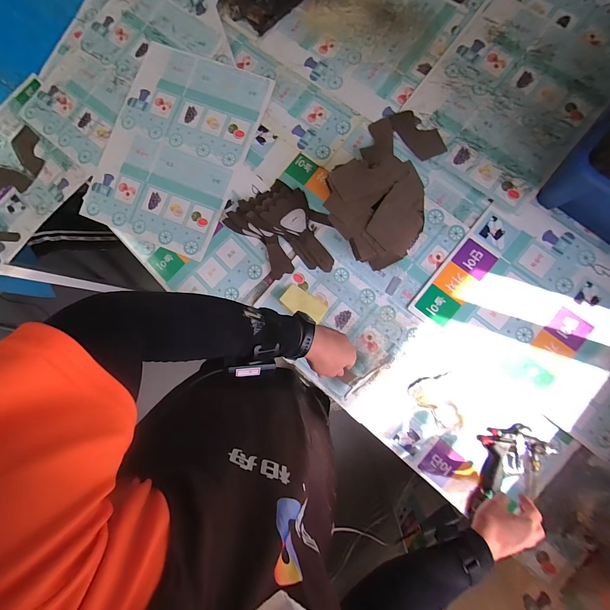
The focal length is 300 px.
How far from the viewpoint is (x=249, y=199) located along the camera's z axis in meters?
0.78

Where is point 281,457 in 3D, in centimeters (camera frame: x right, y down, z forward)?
(-3.0, 19.5, 38.9)

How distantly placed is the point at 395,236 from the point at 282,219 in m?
0.28

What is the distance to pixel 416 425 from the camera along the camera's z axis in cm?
70.2

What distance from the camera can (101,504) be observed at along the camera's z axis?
168 mm

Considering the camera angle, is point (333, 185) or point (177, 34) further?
point (177, 34)

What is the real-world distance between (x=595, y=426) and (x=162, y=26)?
1.49 meters

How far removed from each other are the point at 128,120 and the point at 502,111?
0.98m

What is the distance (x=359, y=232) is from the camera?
65.3cm

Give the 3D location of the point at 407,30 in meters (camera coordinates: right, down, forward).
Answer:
(0.269, -0.721, 0.797)

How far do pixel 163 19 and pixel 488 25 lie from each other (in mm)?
889

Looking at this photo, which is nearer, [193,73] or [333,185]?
[333,185]

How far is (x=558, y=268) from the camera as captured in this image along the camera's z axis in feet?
2.17

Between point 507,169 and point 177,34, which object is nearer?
point 507,169

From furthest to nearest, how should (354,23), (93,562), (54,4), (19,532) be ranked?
1. (54,4)
2. (354,23)
3. (93,562)
4. (19,532)

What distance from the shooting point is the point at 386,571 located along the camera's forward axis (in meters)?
0.47

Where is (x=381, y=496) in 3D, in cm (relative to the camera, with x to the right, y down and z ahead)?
(31.3, 78.7, 124.9)

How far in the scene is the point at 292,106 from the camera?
0.82 metres

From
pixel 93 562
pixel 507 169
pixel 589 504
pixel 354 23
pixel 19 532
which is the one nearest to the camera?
pixel 19 532

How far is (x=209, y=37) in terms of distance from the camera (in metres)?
0.85

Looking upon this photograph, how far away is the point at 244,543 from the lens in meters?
0.24

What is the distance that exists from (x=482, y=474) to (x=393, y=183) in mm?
665

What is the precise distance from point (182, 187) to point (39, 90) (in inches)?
22.32
